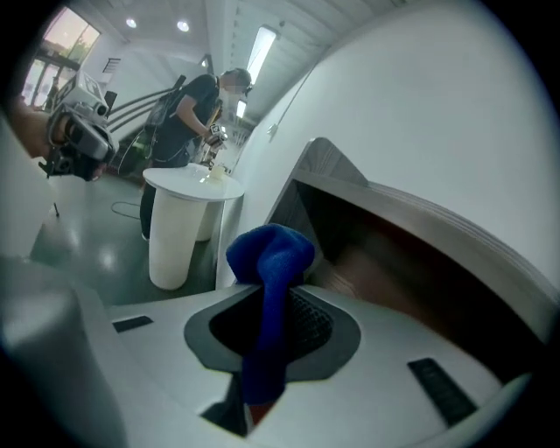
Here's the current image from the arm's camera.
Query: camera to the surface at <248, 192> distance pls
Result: 94.9 cm from the camera.
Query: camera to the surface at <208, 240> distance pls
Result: 138.2 cm from the camera.
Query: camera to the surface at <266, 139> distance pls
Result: 116.4 cm from the camera.
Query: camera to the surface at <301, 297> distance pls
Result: 8.2 cm from the camera.
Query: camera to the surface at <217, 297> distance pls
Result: 7.3 cm from the camera.
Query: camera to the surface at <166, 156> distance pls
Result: 68.5 cm from the camera.
